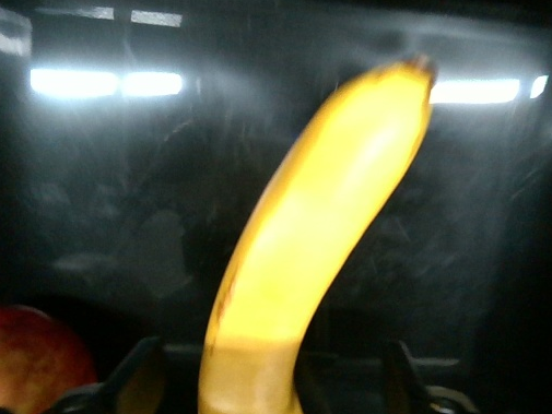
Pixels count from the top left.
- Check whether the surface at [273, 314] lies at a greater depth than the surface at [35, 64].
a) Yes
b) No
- b) No
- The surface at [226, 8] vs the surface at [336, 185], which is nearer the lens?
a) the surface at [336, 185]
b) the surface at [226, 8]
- a) the surface at [336, 185]
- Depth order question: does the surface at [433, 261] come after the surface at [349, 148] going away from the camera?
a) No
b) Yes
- b) Yes
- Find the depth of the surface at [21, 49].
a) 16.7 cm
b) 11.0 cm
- a) 16.7 cm
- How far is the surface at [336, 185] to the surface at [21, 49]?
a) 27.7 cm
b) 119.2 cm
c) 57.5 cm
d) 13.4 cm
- d) 13.4 cm
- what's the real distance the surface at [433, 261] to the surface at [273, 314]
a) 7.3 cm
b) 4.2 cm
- a) 7.3 cm
